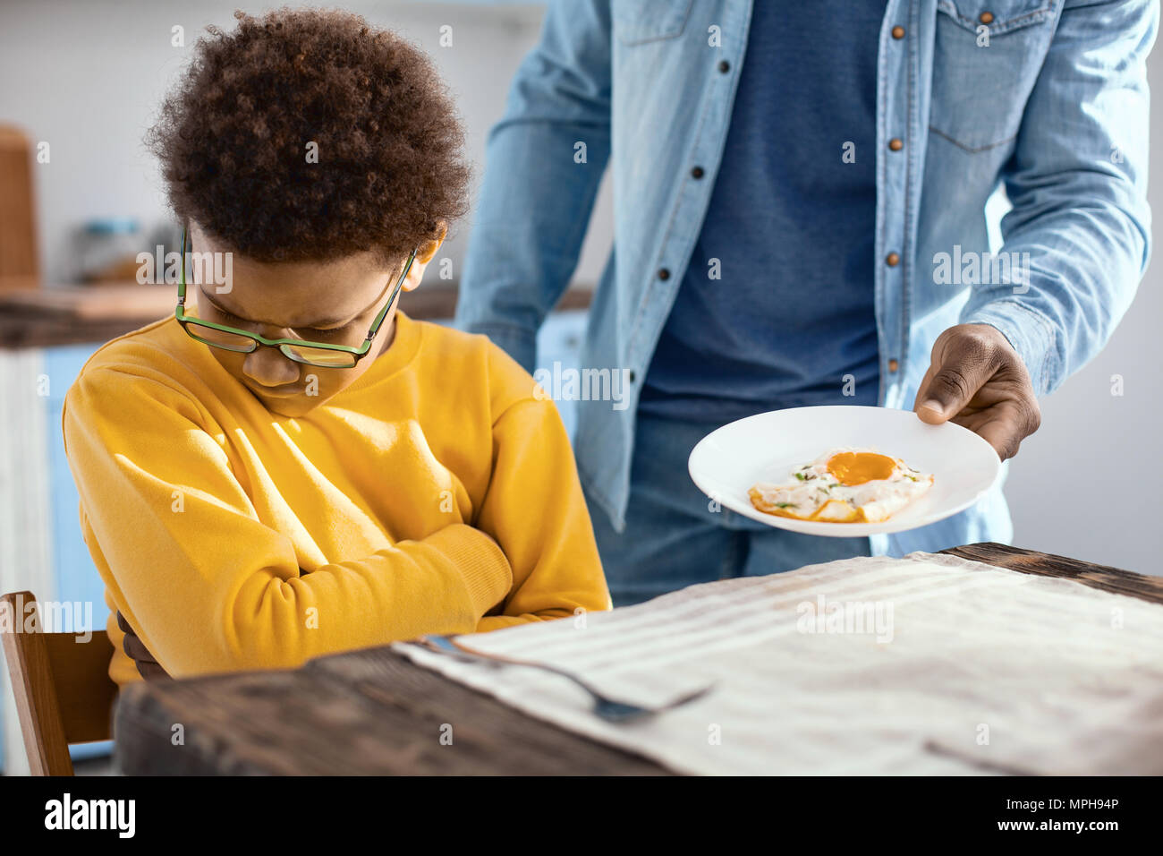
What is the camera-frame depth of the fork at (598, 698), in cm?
55.8
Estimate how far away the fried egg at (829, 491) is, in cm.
87.9
